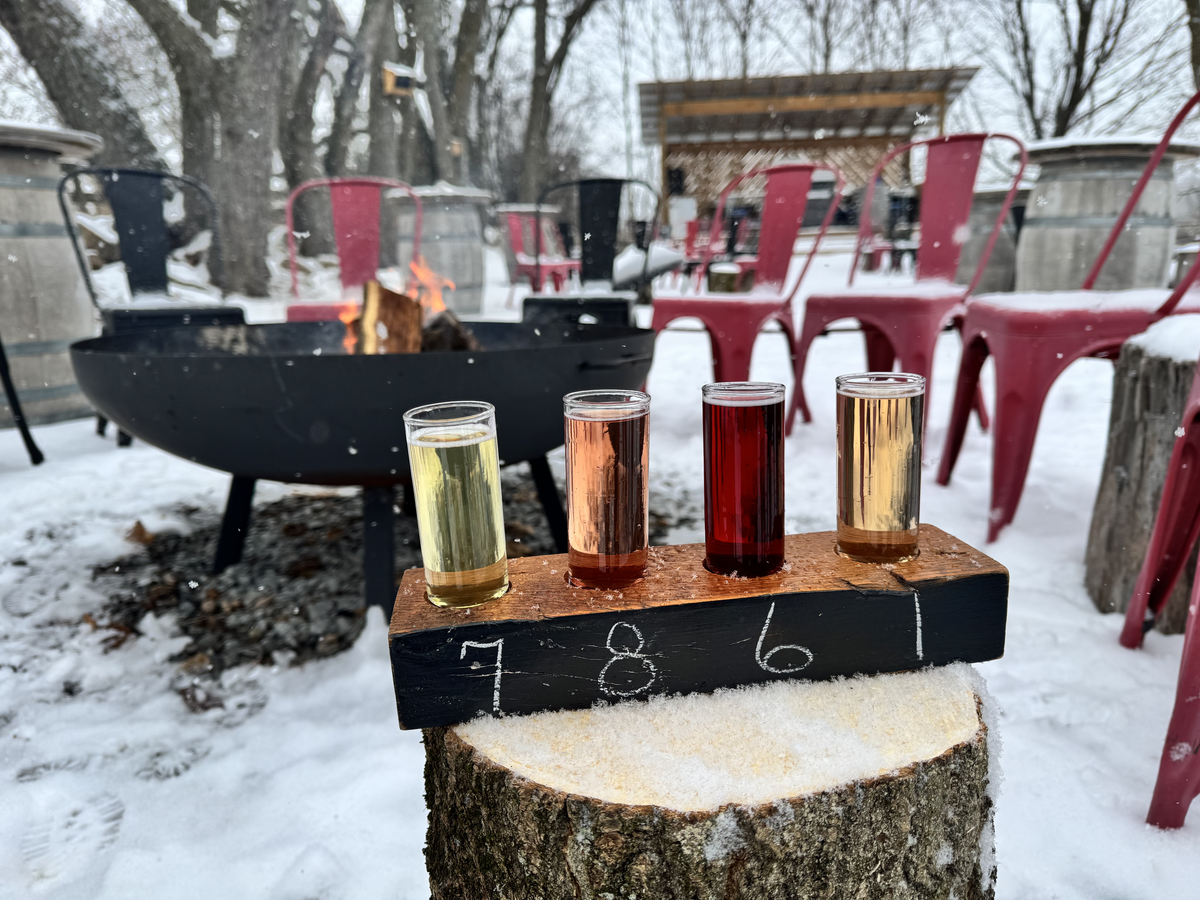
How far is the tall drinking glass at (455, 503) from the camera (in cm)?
72.9
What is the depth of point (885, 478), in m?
0.80
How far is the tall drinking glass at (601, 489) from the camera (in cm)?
74.9
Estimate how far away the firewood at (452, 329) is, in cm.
189.8
